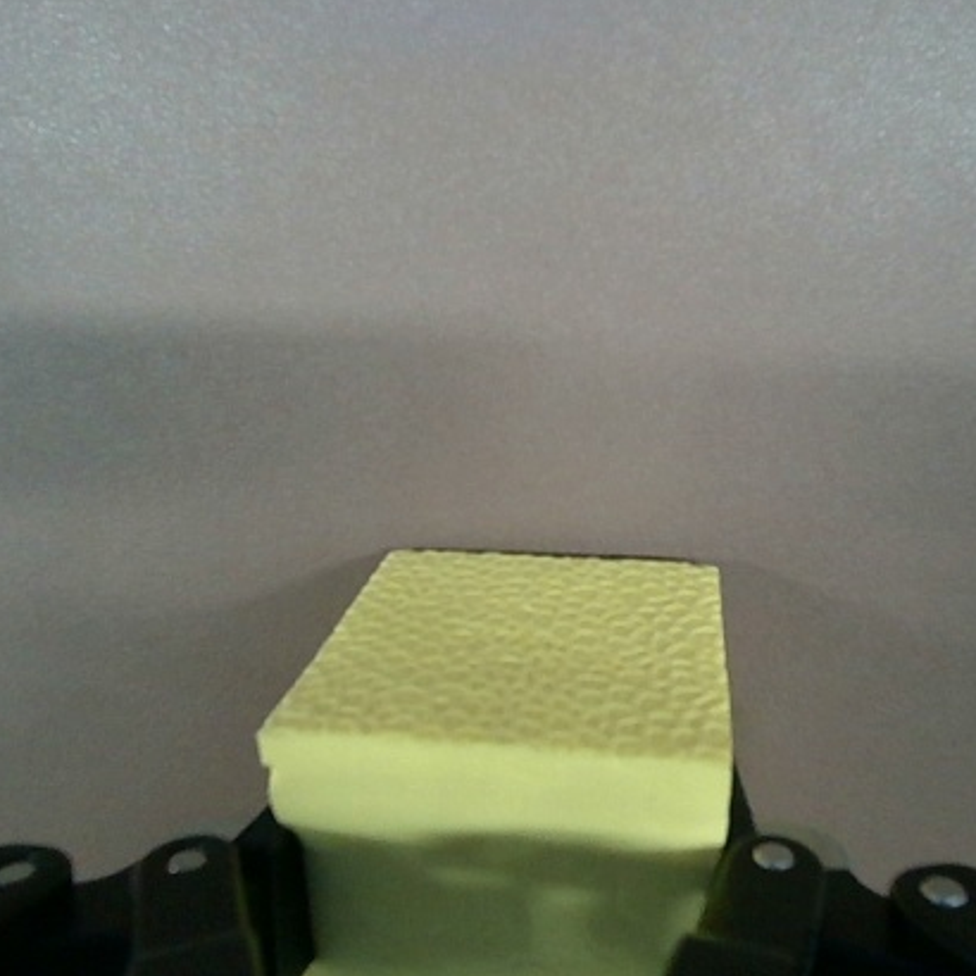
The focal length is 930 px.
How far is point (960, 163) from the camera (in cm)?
15.4
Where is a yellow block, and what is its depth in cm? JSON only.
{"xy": [498, 758], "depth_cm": 11.4}
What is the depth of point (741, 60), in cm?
15.0
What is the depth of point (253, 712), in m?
0.176
